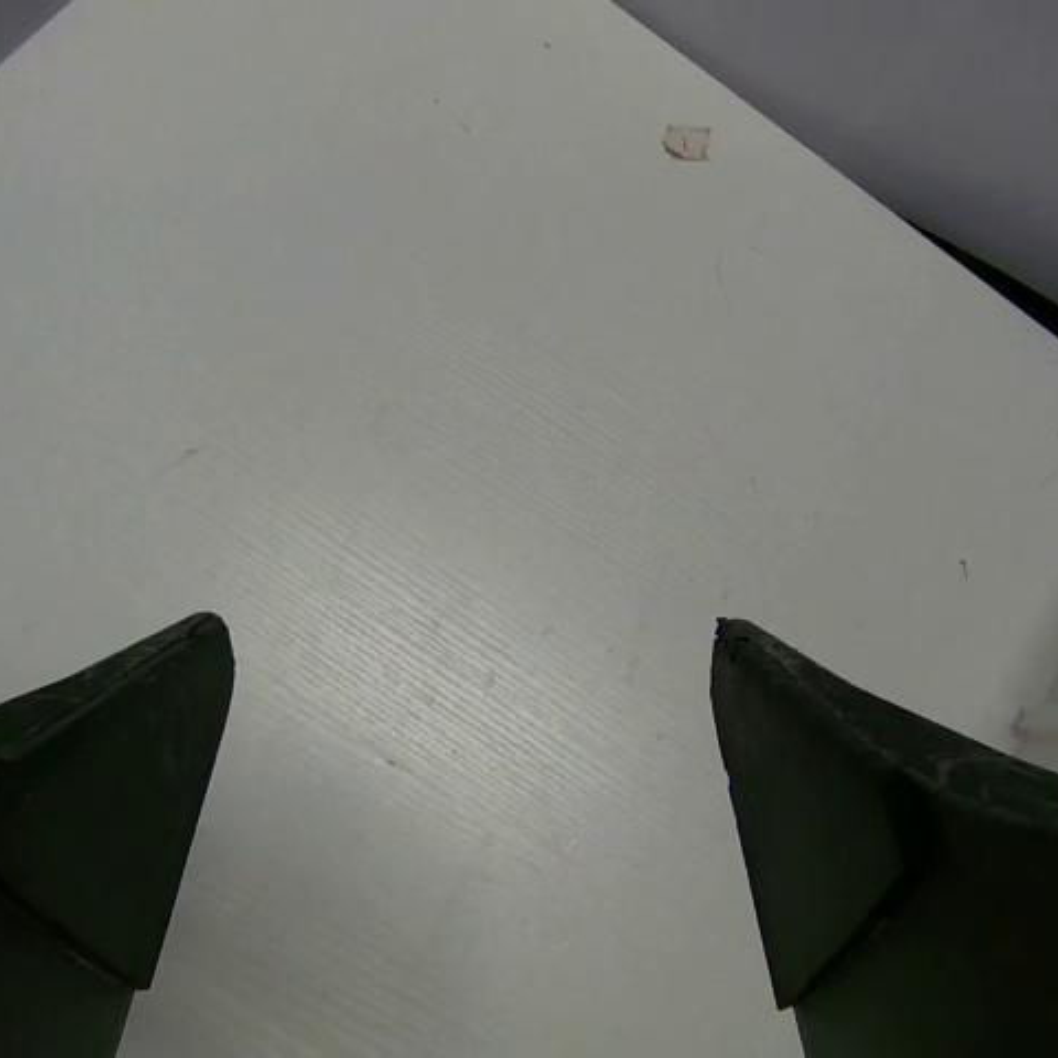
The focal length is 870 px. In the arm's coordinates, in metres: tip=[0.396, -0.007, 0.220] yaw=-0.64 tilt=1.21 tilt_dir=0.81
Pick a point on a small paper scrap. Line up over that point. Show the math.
Small paper scrap: at (686, 142)
Spot straight below the gripper: (323, 729)
Offset right in the image ~ 0.168 m
Offset up in the image ~ 0.311 m
Image right, in the arm's axes = (cos(yaw), sin(yaw)) = (cos(-0.64), sin(-0.64)) = (0.802, -0.597)
Image up, in the arm's axes = (-sin(yaw), cos(yaw)) = (0.597, 0.802)
Move = offset right * image right + offset up * image up = 0.168 * (0.802, -0.597) + 0.311 * (0.597, 0.802) = (0.320, 0.149) m
Goal = tip + move = (0.396, -0.007) + (0.320, 0.149) = (0.716, 0.142) m
Distance to move = sqrt(0.320**2 + 0.149**2) = 0.353 m
Already lined up (within 0.02 m)? 0.353 >= 0.02, so no
